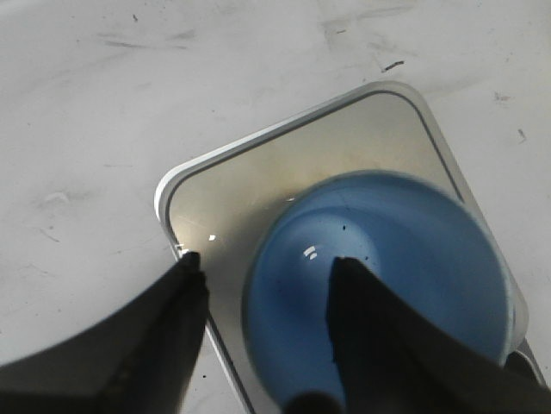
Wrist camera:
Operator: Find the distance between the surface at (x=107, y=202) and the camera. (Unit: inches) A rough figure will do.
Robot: 9
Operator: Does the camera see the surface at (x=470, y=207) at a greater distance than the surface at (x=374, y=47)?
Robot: no
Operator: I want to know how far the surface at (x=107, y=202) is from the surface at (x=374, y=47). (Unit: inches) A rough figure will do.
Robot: 7
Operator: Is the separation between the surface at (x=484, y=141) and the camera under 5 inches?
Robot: no
